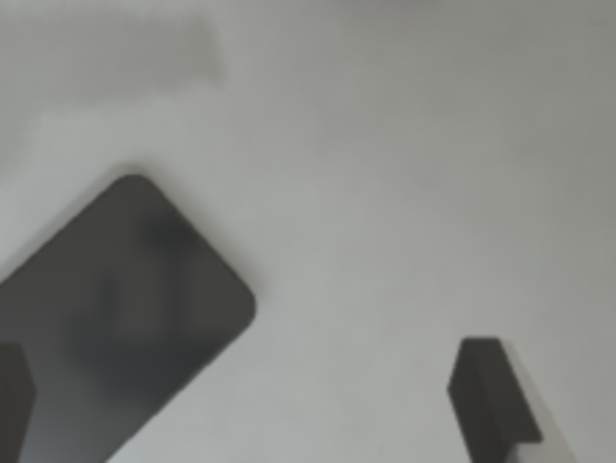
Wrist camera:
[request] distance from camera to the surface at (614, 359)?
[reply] 0.272 m
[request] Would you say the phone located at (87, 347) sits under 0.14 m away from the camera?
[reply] nope
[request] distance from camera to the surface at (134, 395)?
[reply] 0.224 m
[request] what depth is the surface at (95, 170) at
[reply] 0.229 m
